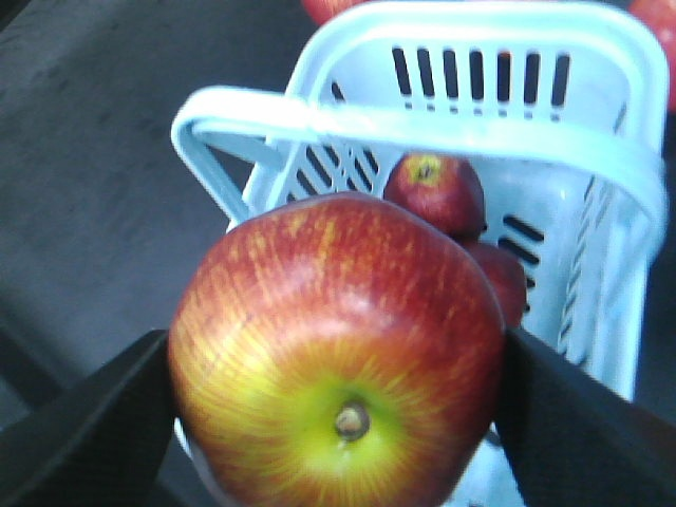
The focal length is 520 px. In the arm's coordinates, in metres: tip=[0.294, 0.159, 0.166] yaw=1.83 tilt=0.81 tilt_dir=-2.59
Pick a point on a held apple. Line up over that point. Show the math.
Held apple: pixel (338, 354)
Going straight down, the gripper lands at: (335, 369)
Offset right in the image ≈ 0.006 m
Offset up in the image ≈ -0.001 m
Image right, in the arm's axes = (cos(yaw), sin(yaw)) = (cos(1.83), sin(1.83)) = (-0.256, 0.967)
Image up, in the arm's axes = (-sin(yaw), cos(yaw)) = (-0.967, -0.256)
Move = offset right * image right + offset up * image up = 0.006 * (-0.256, 0.967) + (-0.001) * (-0.967, -0.256) = (-0.001, 0.006) m
Target = tip + move = (0.294, 0.159) + (-0.001, 0.006) = (0.293, 0.165) m
Distance to move = sqrt((-0.001)^2 + 0.006^2) = 0.006 m
Lined up already (within 0.02 m)? 0.006 < 0.02, so yes
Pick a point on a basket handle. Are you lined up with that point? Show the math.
Basket handle: pixel (423, 127)
Going straight down, the gripper lands at: (335, 369)
Offset right in the image ≈ 0.021 m
Offset up in the image ≈ 0.082 m
Image right, in the arm's axes = (cos(yaw), sin(yaw)) = (cos(1.83), sin(1.83)) = (-0.256, 0.967)
Image up, in the arm's axes = (-sin(yaw), cos(yaw)) = (-0.967, -0.256)
Move = offset right * image right + offset up * image up = 0.021 * (-0.256, 0.967) + 0.082 * (-0.967, -0.256) = (-0.085, -0.001) m
Target = tip + move = (0.294, 0.159) + (-0.085, -0.001) = (0.209, 0.158) m
Distance to move = sqrt((-0.085)^2 + (-0.001)^2) = 0.085 m
Lined up (within 0.02 m)? 0.085 >= 0.02, so no
